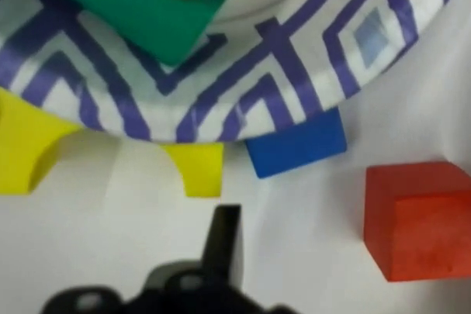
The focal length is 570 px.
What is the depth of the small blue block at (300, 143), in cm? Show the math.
True size: about 3.0 cm
Opposite edges: (251, 160), (343, 129)
Size in pixels = sqrt((343 - 251)^2 + (160 - 129)^2) = 97 px
Depth = focal length * true size / size in pixels = 570 * 3.0 / 97 = 17.6 cm
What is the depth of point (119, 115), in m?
0.141
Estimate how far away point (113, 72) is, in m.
0.146
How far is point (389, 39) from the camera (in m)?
0.144
